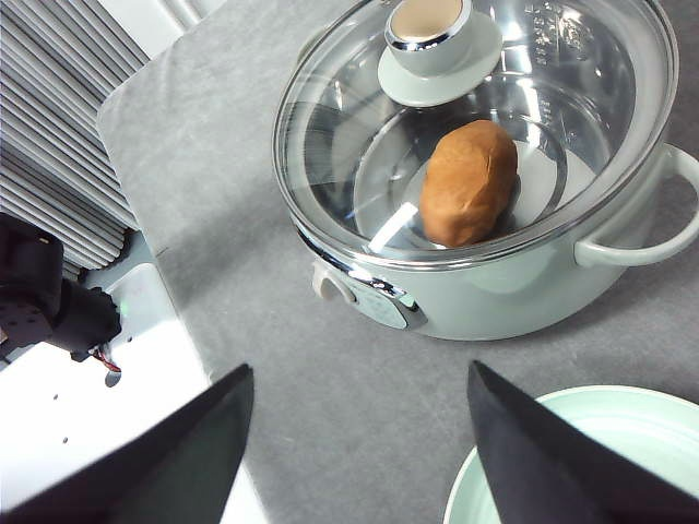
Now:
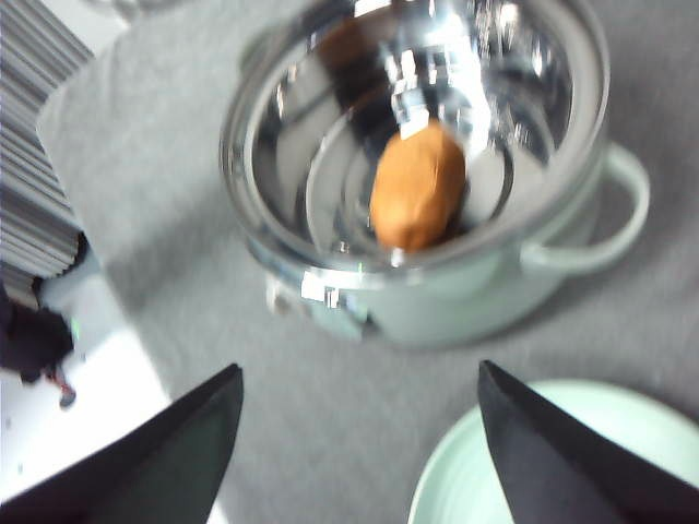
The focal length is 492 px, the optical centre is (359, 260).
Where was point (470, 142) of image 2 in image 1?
[522, 143]
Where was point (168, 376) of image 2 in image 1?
[210, 359]
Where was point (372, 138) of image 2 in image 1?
[425, 138]
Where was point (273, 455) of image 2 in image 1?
[310, 443]
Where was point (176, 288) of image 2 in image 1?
[222, 277]
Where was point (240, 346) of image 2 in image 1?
[282, 333]
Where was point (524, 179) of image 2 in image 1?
[578, 179]
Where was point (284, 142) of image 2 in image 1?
[337, 136]
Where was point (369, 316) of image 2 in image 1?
[413, 305]
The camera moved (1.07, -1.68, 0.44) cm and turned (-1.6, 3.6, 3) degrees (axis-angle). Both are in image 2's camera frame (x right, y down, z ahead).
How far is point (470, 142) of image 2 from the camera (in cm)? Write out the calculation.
Same point in image 1: (522, 143)
Lens distortion: small
Without the rotation = (522, 143) rotated by (1.6, -3.6, -3) degrees = (483, 123)
Parallax in y = 123 - 142 = -19 px
Pixels from centre = 123 - 260 = -137 px
Depth = (focal length * move down - pixels from centre * move ahead) / parallax = (492 * (-1.68) - (-137) * 0.44) / (-19) = (-826.56 - (-60.28)) / (-19) = -766.28 / (-19) = 40.3 cm
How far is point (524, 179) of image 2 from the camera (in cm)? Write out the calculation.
Same point in image 1: (578, 179)
Lens distortion: small
Without the rotation = (578, 179) rotated by (1.6, -3.6, -3) degrees = (538, 157)
Parallax in y = 157 - 179 = -22 px
Pixels from centre = 157 - 260 = -103 px
Depth = (focal length * move down - pixels from centre * move ahead) / parallax = (492 * (-1.68) - (-103) * 0.44) / (-22) = (-826.56 - (-45.32)) / (-22) = -781.24 / (-22) = 35.5 cm
